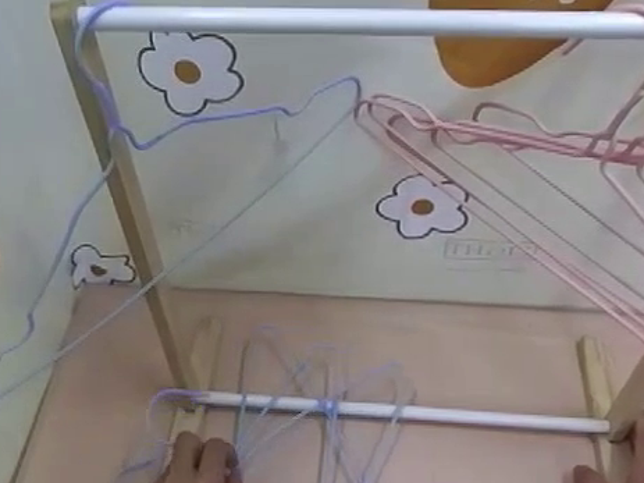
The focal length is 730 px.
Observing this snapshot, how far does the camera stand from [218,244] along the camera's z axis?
2.530 feet

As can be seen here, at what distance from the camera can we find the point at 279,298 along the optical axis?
0.839 meters

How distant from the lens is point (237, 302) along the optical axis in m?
0.834

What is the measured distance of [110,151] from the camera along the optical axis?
1.552 ft

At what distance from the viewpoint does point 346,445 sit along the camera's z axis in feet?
2.356

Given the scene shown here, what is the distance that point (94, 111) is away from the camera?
1.496ft

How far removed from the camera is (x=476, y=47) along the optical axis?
55.1cm

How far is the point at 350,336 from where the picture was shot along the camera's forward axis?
2.662 ft
